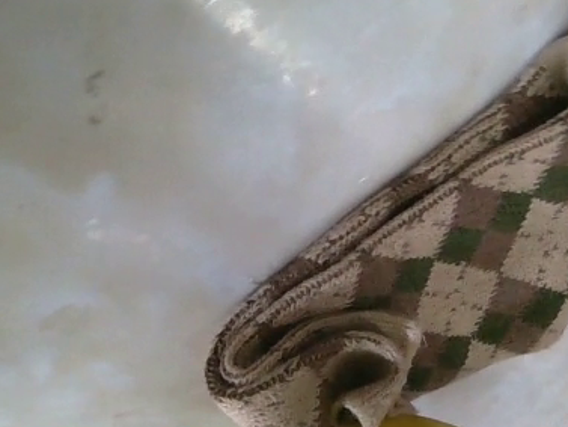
[INFO] the point at (x=333, y=121) depth from viewpoint (centimeters): 11.3
[INFO] the point at (x=395, y=411) depth from viewpoint (centimeters): 15.5
[INFO] the point at (x=228, y=236) depth from viewpoint (centimeters): 11.7
[INFO] the point at (x=386, y=122) depth from viewpoint (centimeters): 11.9
[INFO] the point at (x=33, y=165) depth from viewpoint (centimeters): 9.2
[INFO] the point at (x=273, y=192) depth from viewpoint (centimeters): 11.6
[INFO] depth at the point at (x=2, y=97) (centimeters): 8.4
[INFO] true distance the point at (x=395, y=411) to the point at (x=2, y=97) (centimeters): 12.0
